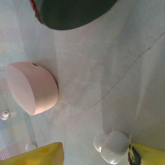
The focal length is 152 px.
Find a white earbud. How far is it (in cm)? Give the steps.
Pixel: (112, 146)
Edge pixels: (101, 154), (125, 134)
Apparent size = sqrt((125 - 101)**2 + (154 - 134)**2) = 31 px
Actual size ~ 1.9 cm
Distance = focal length * actual size / apparent size = 152 * 1.9 / 31 = 9.3 cm
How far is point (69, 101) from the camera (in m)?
0.125
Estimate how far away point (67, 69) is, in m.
0.114
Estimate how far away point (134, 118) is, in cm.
8.4
